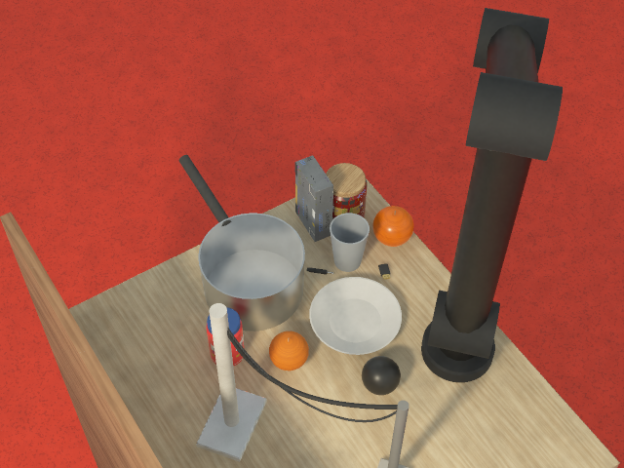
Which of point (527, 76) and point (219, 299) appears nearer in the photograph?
point (527, 76)

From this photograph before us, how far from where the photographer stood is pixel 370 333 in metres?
1.885

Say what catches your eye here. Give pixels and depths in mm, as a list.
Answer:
- ball (380, 375): 1760 mm
- pot (250, 262): 1985 mm

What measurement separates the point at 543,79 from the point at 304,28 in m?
0.909

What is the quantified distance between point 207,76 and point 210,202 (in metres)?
1.754

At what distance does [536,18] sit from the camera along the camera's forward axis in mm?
1695

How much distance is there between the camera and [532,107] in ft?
4.276

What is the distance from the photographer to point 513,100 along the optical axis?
130.8 centimetres

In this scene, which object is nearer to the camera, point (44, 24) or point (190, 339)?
point (190, 339)

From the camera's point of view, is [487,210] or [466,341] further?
[466,341]

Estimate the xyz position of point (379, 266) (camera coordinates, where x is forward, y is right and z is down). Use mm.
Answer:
(1977, 135, 65)

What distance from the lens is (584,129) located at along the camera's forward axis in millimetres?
3448

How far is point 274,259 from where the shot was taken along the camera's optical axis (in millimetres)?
1989

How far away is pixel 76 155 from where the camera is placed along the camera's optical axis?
11.017 ft

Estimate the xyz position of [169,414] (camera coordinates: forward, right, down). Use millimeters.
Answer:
(1783, -257, 325)

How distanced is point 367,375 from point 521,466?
30.9cm

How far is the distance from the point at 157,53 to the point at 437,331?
2241mm

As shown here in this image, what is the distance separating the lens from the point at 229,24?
376.7 centimetres
